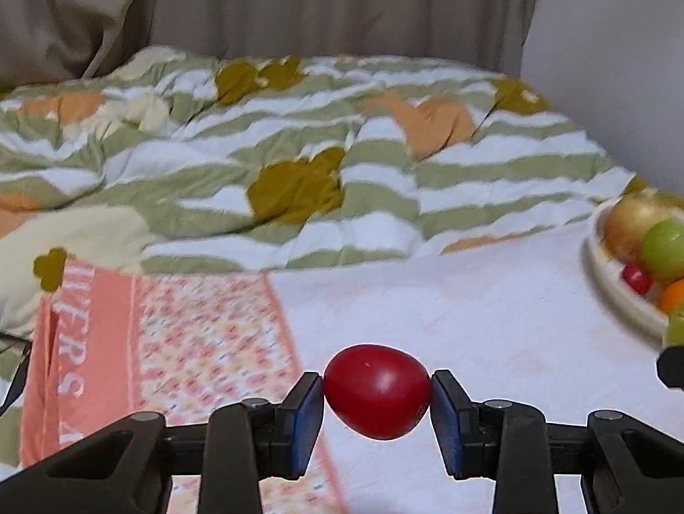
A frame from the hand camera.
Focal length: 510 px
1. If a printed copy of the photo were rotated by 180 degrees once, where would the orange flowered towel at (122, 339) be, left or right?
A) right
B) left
A)
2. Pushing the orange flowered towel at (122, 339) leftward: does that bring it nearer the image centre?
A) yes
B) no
B)
